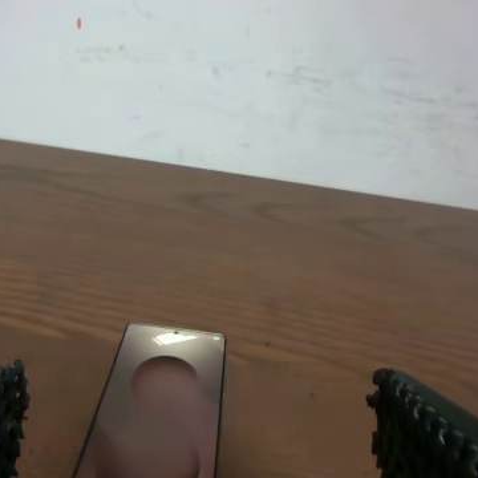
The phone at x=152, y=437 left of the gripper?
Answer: yes
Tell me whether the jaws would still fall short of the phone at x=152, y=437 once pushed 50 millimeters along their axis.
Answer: yes
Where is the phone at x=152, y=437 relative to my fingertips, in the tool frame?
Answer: left 35 millimeters / down 150 millimeters / forward 110 millimeters
